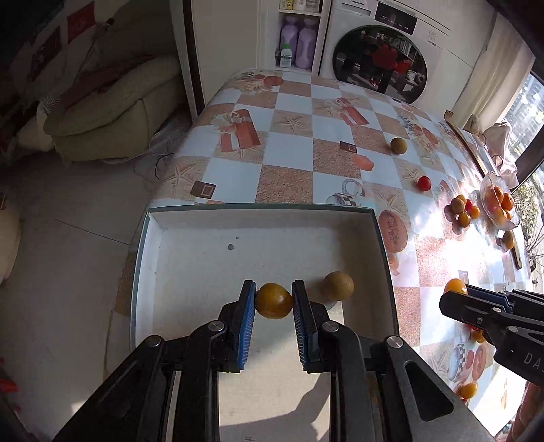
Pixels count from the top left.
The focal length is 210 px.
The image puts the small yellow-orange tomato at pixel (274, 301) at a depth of 11.0 cm.
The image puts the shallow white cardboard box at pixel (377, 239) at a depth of 17.4 cm.
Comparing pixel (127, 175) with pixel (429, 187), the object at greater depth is pixel (127, 175).
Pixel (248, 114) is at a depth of 28.9 cm.
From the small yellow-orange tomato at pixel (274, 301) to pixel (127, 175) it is 122.3 cm.
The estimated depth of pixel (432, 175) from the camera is 26.6 cm.
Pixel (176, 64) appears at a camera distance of 66.2 cm.
